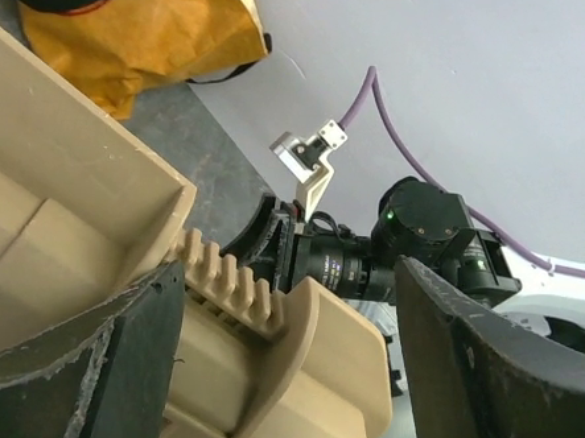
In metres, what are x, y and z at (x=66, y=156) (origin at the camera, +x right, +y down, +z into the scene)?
(-0.070, -0.020, 0.159)

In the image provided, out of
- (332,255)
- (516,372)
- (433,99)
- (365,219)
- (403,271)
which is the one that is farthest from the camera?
(365,219)

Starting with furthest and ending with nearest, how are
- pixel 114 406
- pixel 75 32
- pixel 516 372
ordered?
pixel 75 32 → pixel 114 406 → pixel 516 372

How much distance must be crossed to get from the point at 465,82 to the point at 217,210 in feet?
1.431

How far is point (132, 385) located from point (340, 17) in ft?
2.636

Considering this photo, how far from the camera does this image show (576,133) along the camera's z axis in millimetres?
780

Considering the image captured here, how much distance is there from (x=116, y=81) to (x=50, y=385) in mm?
697

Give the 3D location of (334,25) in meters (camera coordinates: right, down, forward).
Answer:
(0.068, -0.313, 0.825)

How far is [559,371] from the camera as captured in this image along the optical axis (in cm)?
6.9

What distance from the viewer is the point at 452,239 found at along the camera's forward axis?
1.306 ft

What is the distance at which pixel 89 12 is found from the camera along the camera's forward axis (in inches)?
25.63

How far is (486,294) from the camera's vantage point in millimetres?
444

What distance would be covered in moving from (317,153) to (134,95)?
47.6cm

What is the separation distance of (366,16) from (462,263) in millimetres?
511

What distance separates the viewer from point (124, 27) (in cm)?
66.1

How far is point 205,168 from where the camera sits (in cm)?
84.2

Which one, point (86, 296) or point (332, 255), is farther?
point (332, 255)

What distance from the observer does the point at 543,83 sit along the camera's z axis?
0.765 metres

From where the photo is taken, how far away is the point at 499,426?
0.075 meters

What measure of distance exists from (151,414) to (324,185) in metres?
0.320

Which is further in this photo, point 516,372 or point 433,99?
point 433,99

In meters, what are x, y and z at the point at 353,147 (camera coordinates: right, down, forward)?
(0.105, -0.125, 0.894)

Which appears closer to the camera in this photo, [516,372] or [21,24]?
[516,372]
